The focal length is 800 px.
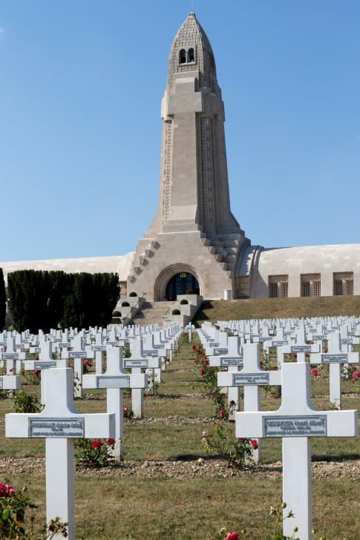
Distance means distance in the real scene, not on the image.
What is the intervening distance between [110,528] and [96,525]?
13cm

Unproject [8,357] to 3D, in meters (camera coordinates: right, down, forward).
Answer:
(-2.92, 1.48, 13.61)

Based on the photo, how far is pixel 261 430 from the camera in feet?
15.1

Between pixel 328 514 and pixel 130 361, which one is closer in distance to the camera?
pixel 328 514

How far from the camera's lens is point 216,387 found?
12.0 meters

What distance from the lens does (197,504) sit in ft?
19.0

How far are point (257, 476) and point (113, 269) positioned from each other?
53163 mm

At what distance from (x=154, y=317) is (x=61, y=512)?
41.6m

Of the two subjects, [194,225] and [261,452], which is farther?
[194,225]

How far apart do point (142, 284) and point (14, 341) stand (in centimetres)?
3649

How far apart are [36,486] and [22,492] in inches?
65.2

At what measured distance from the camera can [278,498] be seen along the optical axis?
5.85 m

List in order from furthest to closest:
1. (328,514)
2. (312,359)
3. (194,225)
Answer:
(194,225), (312,359), (328,514)

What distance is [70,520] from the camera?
4.62m

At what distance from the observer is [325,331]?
19.7 m

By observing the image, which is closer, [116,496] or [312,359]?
[116,496]

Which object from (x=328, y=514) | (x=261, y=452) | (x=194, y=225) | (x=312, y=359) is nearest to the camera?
(x=328, y=514)

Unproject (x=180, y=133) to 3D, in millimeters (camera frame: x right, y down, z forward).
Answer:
(0, -9253, 54058)

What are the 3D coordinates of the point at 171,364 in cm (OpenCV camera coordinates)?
(-19, 224, 1895)

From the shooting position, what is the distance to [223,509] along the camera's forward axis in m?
5.64

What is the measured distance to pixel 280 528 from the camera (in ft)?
16.2

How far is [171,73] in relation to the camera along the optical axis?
56.3 metres

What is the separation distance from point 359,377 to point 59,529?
8.51m
